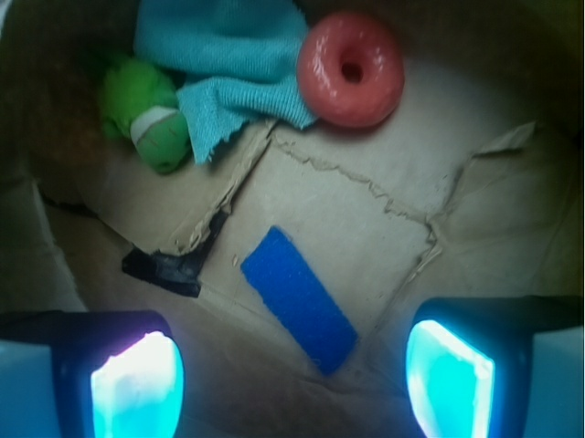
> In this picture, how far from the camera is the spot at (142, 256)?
around 0.182 m
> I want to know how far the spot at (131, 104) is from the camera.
around 0.166 m
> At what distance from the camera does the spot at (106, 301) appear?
around 0.172 m
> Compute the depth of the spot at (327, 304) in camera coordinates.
around 0.151 m
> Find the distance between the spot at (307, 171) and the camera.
around 0.179 m
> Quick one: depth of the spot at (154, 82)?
around 0.167 m
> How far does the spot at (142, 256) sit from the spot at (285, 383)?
around 0.111 m
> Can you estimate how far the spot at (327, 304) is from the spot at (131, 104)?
around 0.153 m
